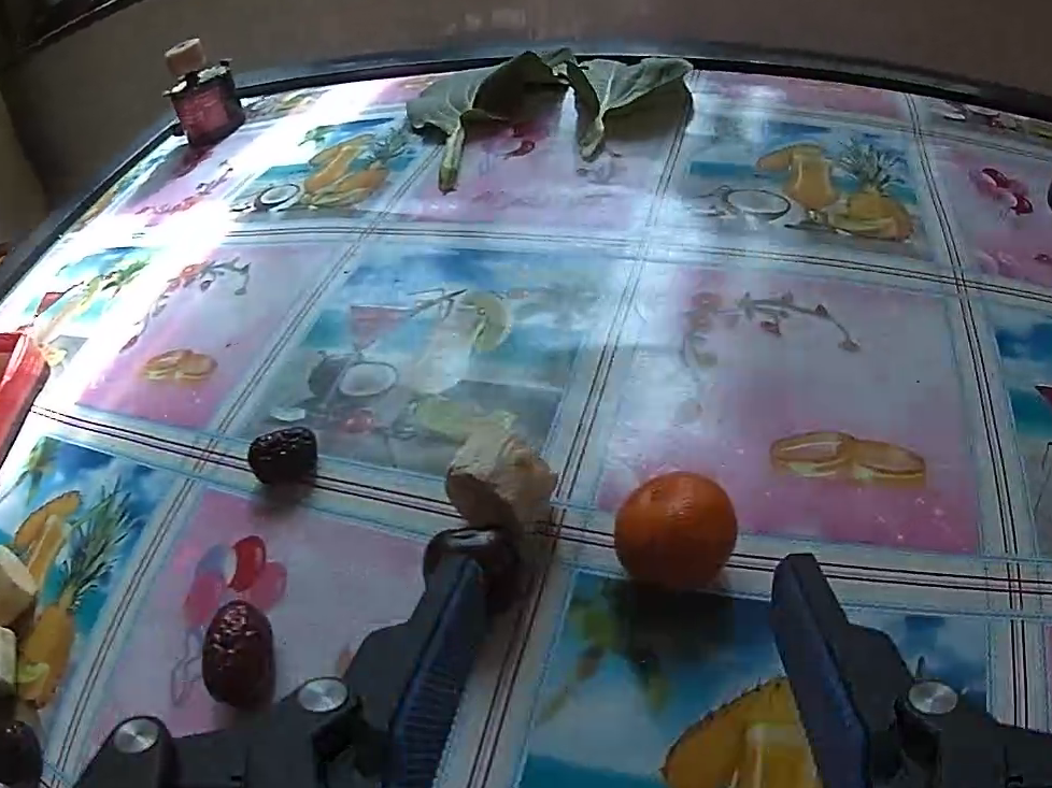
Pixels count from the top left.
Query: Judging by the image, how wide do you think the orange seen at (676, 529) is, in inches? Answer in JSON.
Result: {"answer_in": 1.3}
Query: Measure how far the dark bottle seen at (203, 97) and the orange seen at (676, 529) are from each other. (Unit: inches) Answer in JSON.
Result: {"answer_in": 20.5}
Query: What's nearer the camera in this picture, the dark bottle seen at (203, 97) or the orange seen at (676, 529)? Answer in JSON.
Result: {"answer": "orange"}
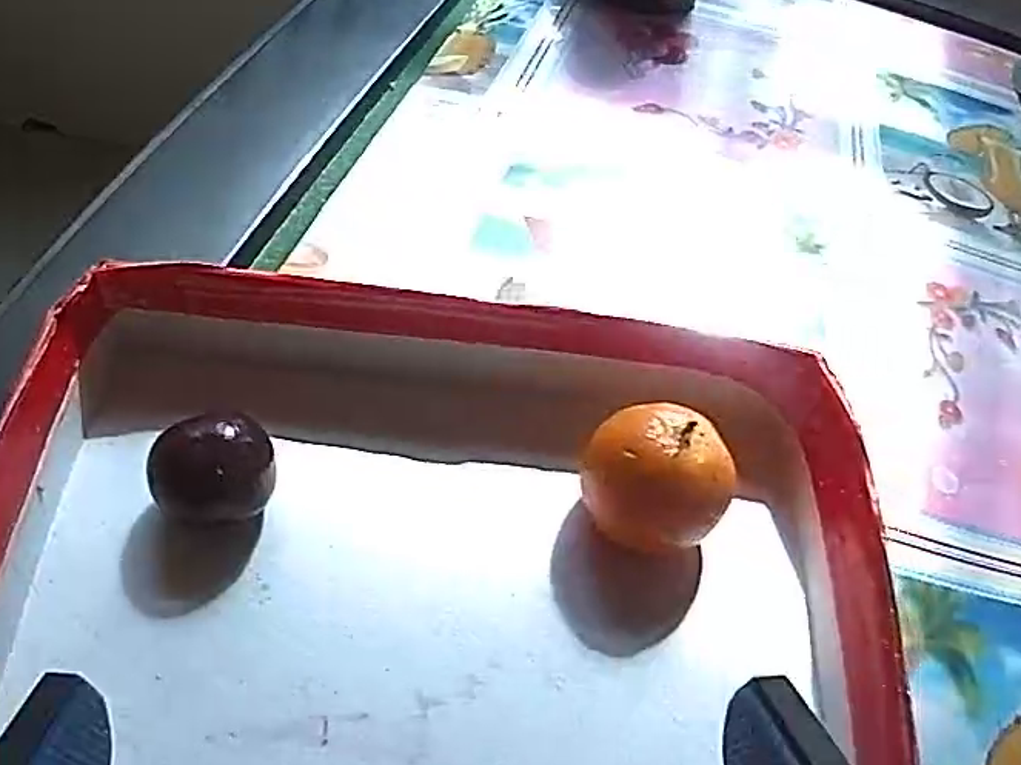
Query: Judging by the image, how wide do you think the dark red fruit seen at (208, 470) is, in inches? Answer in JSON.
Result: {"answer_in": 1.2}
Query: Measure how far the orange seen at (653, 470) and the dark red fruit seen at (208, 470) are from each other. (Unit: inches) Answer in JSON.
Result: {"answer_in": 4.0}
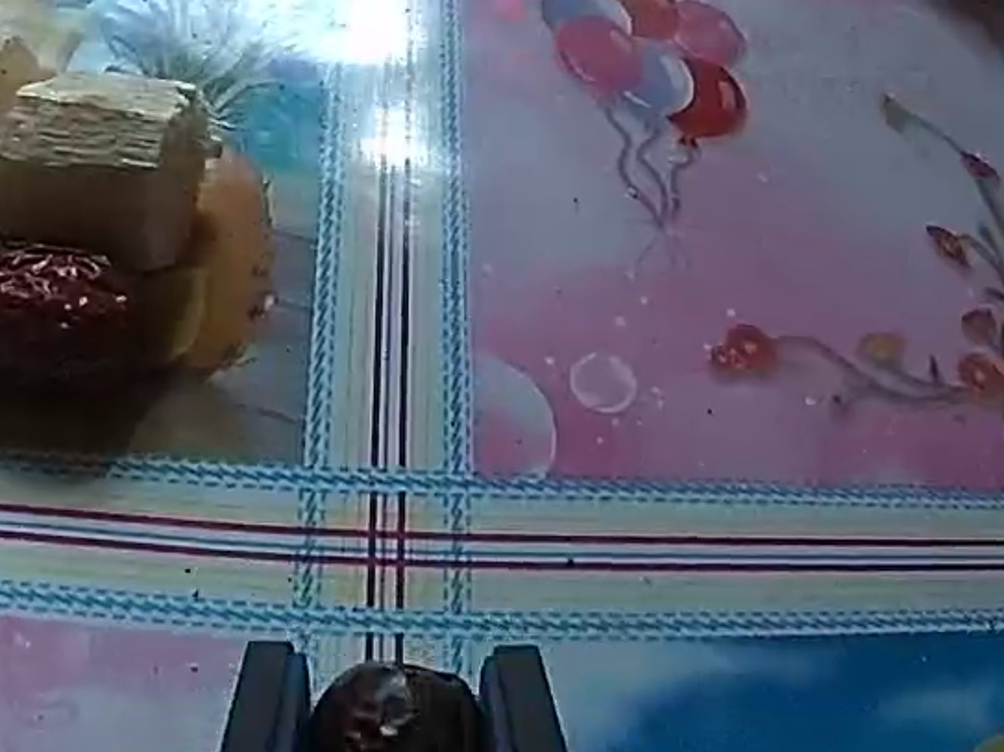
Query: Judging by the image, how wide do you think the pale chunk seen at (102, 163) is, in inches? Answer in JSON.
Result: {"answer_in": 1.1}
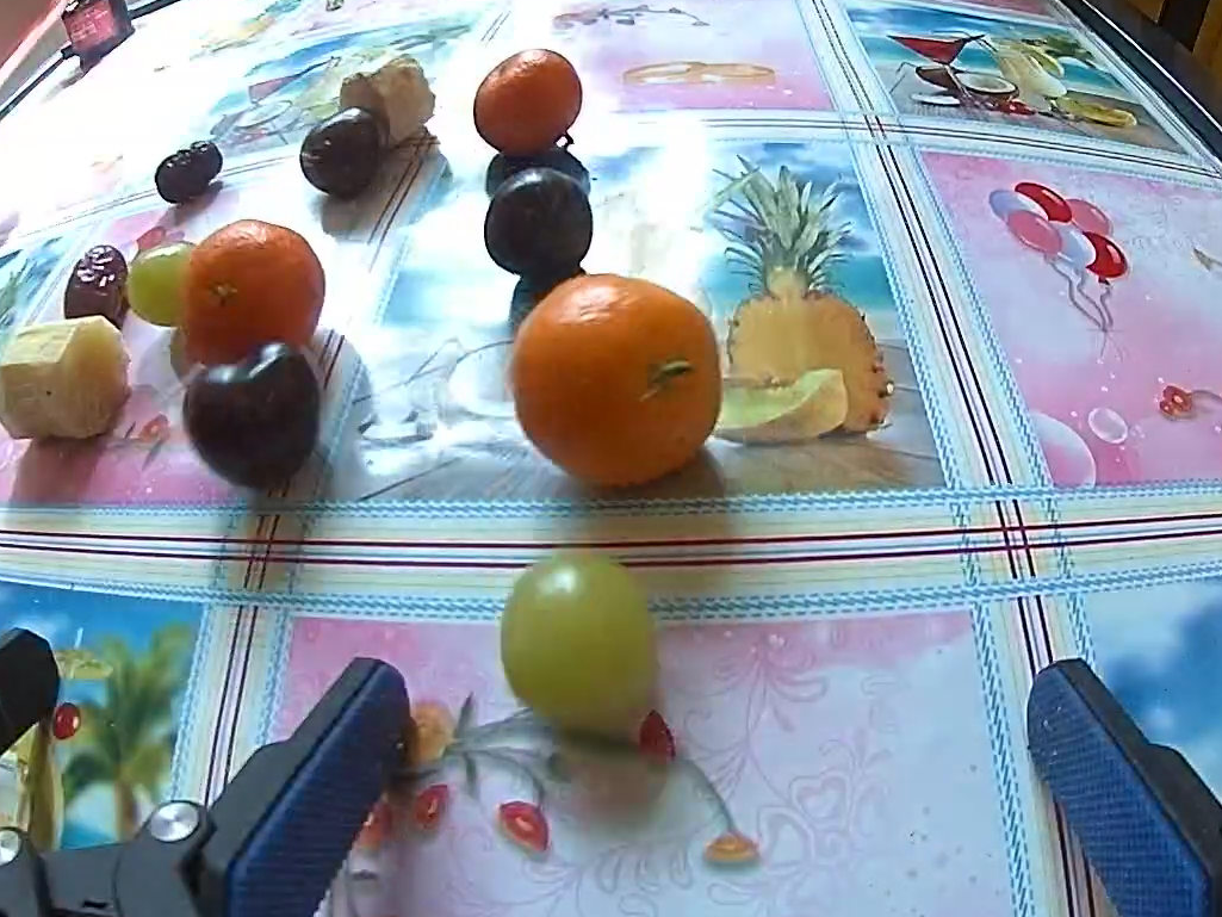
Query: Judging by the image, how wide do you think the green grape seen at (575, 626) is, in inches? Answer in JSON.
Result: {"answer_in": 0.9}
